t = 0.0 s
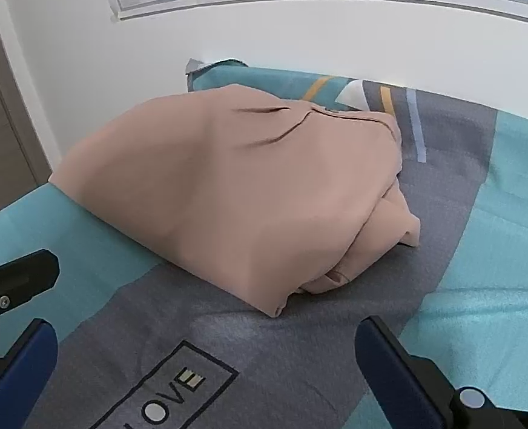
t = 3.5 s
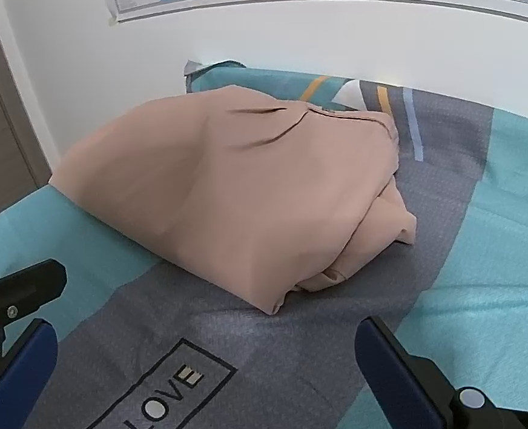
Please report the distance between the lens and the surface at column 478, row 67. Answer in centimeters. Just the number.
30.1

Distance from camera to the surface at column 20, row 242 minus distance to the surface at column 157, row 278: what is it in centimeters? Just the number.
5.4

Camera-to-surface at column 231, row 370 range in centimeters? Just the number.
19.0

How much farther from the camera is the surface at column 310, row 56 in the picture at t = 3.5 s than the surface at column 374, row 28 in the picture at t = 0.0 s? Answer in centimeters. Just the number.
7.3

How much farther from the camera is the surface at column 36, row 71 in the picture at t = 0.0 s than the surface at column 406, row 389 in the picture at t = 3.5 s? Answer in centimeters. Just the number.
90.7

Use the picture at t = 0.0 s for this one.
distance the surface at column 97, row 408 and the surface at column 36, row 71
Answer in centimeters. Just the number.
118.6

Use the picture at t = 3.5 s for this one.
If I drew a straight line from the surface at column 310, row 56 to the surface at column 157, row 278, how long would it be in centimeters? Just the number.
32.3

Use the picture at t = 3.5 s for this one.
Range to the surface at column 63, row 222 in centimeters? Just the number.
32.2

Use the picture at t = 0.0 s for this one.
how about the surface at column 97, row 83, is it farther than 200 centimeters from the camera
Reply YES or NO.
NO.

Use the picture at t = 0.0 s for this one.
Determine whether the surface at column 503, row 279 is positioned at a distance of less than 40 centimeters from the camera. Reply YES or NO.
YES.

